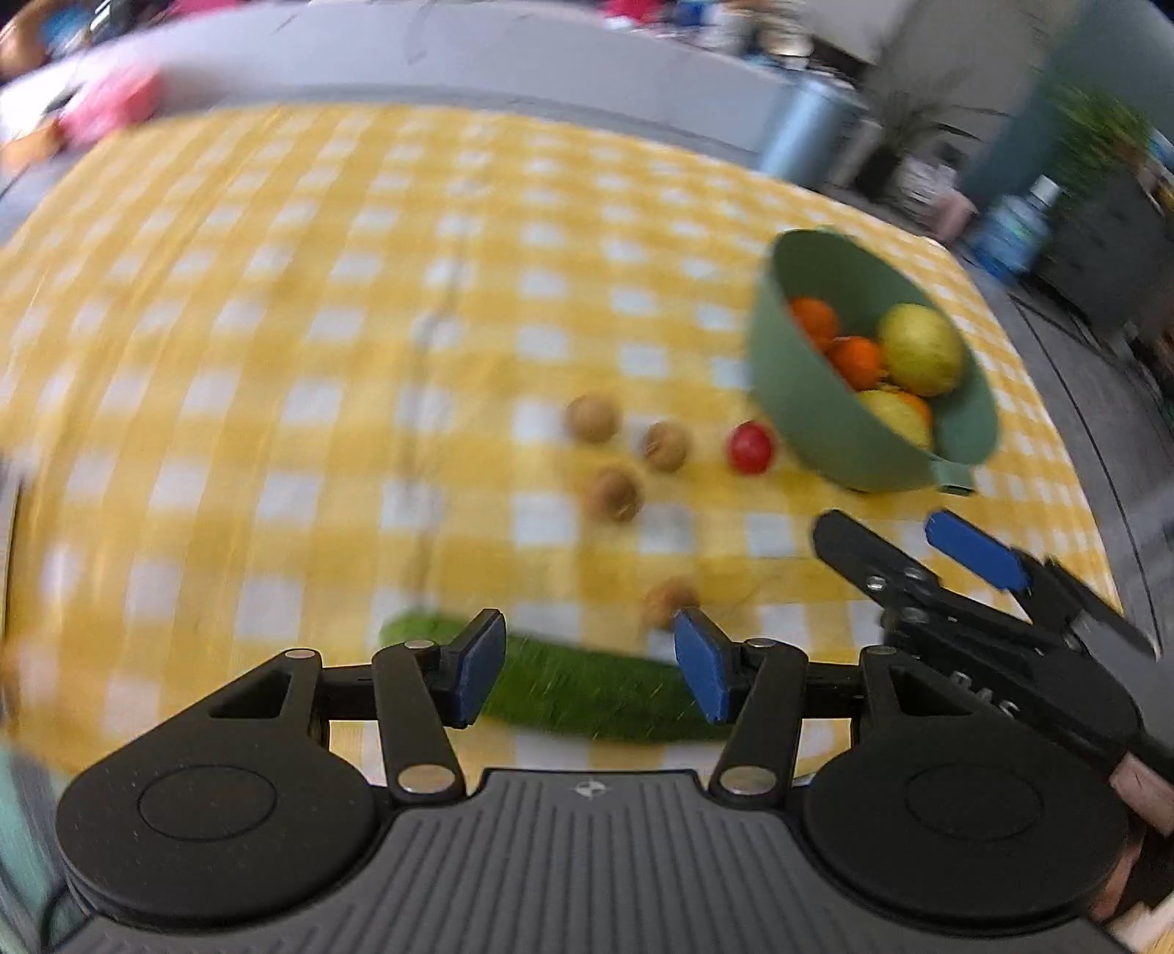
would the red cherry tomato at (x=749, y=448) be more than 3.9 centimeters across Answer: No
In the actual world, the green cucumber at (x=580, y=687) is how far from the red cherry tomato at (x=749, y=448)? Answer: 16.9 centimeters
Range to the green cucumber at (x=580, y=687)? Answer: 19.3 centimeters
